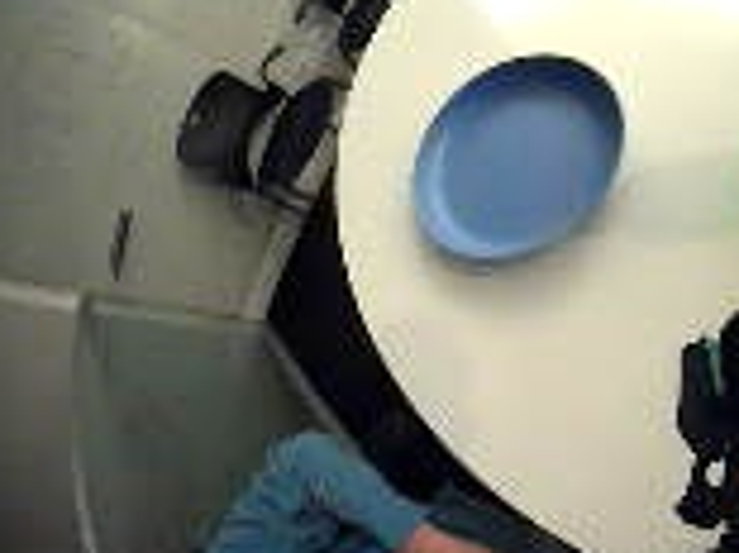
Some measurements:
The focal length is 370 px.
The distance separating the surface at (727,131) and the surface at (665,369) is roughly 22 cm.
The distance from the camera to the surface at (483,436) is 35 cm.
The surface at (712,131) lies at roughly 23 cm from the camera.
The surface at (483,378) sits 36 cm from the camera.
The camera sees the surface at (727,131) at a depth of 22 cm.
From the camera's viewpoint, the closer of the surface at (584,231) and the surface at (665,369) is the surface at (665,369).
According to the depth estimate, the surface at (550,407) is 31 cm from the camera.
